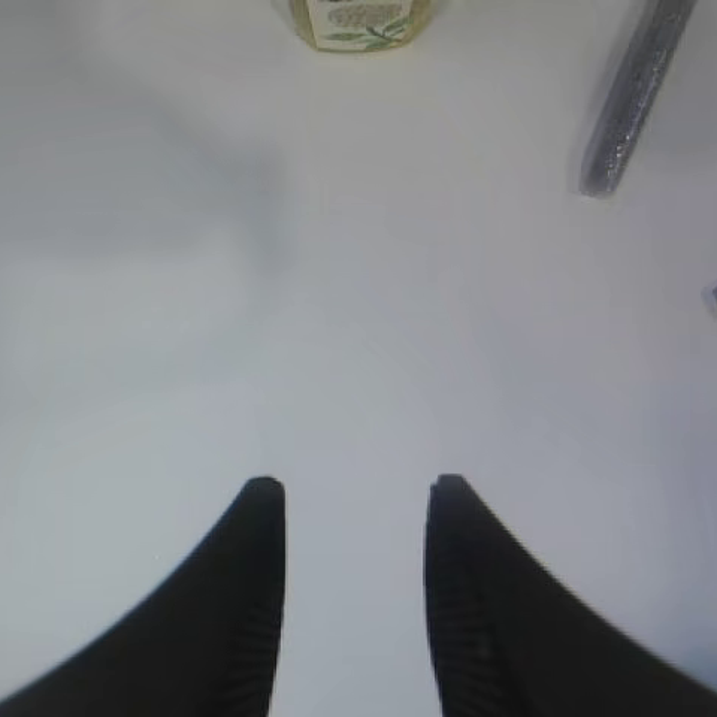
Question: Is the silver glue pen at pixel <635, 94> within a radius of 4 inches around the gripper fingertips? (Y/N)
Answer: N.

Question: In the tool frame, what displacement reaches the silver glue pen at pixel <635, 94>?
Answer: 4.9 inches right, 2.2 inches up, 9.5 inches forward.

